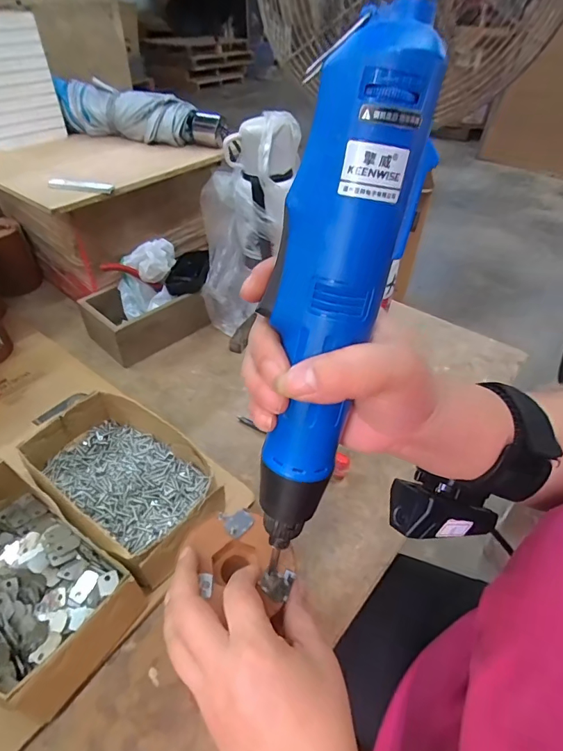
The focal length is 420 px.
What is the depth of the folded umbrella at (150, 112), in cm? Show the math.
Edges: (58, 102), (226, 126)
Actual span: about 24.8 cm
Span in the image = sqrt((226 - 58)^2 + (126 - 102)^2) = 170 px
Distance from the camera = focal length * actual span / span in the image = 420 * 24.8 / 170 = 61.3 cm
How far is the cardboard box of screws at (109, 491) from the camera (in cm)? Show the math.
Edges: (22, 443), (170, 574)
Actual span: about 18.7 cm
Span in the image = sqrt((170 - 22)^2 + (574 - 443)^2) = 198 px
Distance from the camera = focal length * actual span / span in the image = 420 * 18.7 / 198 = 39.7 cm
